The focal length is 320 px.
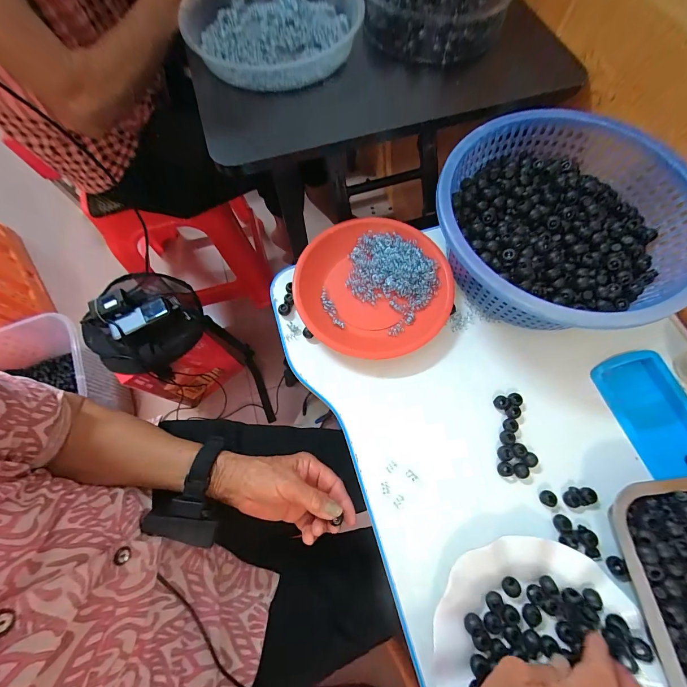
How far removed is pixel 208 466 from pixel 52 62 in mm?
525

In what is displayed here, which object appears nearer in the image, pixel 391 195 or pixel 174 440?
pixel 174 440

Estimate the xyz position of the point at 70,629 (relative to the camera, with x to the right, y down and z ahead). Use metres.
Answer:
(-0.203, 0.213, 0.237)

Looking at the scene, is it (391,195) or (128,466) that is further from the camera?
(391,195)

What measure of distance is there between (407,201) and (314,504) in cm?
128.4

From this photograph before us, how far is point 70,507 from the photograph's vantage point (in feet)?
0.955

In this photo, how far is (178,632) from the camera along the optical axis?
1.036 ft

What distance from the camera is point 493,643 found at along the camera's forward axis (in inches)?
11.19

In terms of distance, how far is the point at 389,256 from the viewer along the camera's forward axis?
414mm

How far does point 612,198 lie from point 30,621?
66.4cm

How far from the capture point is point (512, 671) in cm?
24.0

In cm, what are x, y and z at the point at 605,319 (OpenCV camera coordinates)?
(24.1, -2.2, 29.1)

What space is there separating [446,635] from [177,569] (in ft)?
0.886

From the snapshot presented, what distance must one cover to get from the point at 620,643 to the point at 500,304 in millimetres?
316

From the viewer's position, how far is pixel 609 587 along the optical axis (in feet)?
0.944

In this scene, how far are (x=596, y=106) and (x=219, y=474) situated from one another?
67.0 centimetres

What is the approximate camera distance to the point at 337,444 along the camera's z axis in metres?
0.466

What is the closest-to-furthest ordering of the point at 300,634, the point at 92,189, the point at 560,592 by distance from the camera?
the point at 560,592
the point at 300,634
the point at 92,189

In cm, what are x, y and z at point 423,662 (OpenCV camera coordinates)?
(7.2, 28.6, 28.4)

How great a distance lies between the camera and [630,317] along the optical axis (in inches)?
11.45

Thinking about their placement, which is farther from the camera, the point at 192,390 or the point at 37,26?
the point at 192,390

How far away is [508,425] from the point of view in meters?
0.352

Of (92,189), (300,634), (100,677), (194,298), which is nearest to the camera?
(100,677)
